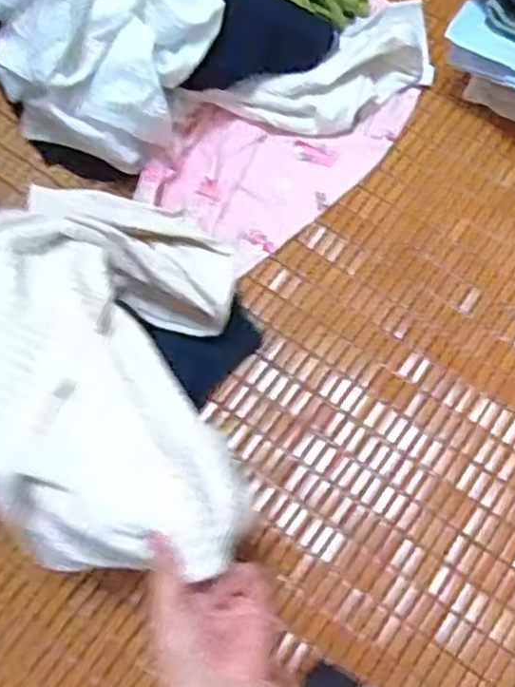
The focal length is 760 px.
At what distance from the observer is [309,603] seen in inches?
28.51

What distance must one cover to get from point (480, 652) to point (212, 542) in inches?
13.01

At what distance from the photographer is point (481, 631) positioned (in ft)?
2.268

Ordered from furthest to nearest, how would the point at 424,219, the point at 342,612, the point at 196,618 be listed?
the point at 424,219
the point at 342,612
the point at 196,618

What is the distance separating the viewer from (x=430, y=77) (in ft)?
2.885

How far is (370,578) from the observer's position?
0.726 meters

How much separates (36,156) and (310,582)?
56.8 centimetres

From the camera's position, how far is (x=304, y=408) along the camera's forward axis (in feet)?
2.587

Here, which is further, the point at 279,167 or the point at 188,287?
the point at 279,167

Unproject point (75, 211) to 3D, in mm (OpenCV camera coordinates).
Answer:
(-173, -132, 774)

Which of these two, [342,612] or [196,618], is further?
[342,612]

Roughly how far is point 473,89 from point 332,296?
0.319 meters

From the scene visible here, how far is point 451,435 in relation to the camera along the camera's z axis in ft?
2.495

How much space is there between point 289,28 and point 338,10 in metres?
0.094

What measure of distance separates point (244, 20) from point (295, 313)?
315mm

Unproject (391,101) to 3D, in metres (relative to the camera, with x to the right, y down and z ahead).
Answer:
(0.160, -0.288, 0.868)

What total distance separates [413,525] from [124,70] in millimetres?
527

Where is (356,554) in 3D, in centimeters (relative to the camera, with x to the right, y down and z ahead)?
(10.0, 20.2, 73.5)

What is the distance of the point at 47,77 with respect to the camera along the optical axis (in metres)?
0.765

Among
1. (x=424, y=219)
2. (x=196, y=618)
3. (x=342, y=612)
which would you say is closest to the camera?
(x=196, y=618)

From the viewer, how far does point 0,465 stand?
58.4 centimetres

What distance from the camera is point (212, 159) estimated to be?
86.7cm
